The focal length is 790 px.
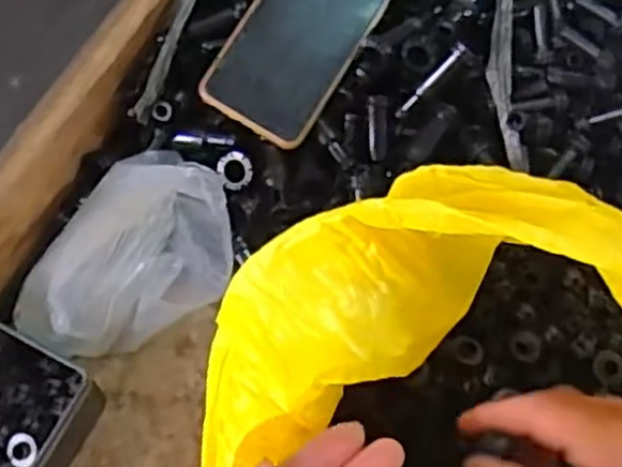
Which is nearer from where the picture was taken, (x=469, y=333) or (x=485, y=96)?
(x=469, y=333)

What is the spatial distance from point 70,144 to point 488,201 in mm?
281

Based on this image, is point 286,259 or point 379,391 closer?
point 286,259

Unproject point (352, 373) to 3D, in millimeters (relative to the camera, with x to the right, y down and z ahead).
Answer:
(19, 64, 368)

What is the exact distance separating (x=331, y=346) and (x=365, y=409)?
9.1cm

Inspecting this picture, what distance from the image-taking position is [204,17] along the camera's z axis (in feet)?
1.742

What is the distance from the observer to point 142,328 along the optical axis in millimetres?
479

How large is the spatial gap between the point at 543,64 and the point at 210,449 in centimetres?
32.8

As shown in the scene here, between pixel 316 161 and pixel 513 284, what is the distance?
0.147 metres

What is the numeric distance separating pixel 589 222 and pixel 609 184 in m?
0.227

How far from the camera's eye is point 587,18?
1.703 feet

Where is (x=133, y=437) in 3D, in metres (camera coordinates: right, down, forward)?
(-0.110, 0.126, 0.494)

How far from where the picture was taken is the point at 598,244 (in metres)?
0.313

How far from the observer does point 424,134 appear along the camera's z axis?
20.95 inches

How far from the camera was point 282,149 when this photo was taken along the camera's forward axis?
1.701 ft

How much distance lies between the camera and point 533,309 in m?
0.467

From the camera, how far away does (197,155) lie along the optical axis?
1.746ft

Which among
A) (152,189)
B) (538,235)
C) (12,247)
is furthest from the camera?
(12,247)

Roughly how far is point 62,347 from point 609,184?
373mm

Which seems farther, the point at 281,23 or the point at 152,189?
the point at 281,23

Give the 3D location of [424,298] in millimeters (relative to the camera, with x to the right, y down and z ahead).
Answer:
(54, 31, 385)

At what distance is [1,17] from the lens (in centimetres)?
158.1

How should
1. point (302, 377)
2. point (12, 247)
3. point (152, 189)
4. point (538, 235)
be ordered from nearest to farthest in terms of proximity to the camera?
point (538, 235)
point (302, 377)
point (152, 189)
point (12, 247)
